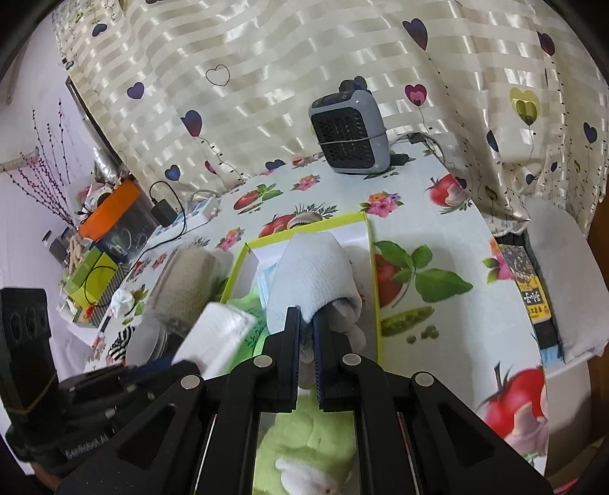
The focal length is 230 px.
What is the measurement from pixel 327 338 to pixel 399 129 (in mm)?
476

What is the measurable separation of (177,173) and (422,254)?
2.006 ft

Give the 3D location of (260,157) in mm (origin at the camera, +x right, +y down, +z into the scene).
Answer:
(-99, -230, 510)

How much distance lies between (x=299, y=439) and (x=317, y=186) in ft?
1.180

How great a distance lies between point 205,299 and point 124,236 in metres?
0.589

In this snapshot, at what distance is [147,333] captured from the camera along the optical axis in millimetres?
202

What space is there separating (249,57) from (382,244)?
434 millimetres

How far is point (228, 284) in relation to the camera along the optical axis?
243 mm

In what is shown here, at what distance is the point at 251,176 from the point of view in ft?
1.837

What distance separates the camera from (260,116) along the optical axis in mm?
423

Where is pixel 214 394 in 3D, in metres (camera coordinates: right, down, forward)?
(-0.028, 0.045, 0.062)

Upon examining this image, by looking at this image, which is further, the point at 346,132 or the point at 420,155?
the point at 420,155

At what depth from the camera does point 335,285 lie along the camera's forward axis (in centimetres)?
12.1

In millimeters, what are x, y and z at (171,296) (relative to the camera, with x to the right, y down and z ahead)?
(-149, 47, 232)

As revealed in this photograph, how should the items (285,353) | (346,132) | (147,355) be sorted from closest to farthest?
1. (285,353)
2. (147,355)
3. (346,132)

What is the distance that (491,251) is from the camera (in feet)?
0.522

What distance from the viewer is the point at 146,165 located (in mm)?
532

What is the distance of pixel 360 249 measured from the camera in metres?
0.234

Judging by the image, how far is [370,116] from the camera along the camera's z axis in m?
0.264

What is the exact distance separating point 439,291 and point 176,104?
0.585m

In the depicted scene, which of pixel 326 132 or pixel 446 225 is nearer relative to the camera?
pixel 446 225

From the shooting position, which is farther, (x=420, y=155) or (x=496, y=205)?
(x=496, y=205)

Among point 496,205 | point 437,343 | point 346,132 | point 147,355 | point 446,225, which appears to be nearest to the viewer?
point 437,343
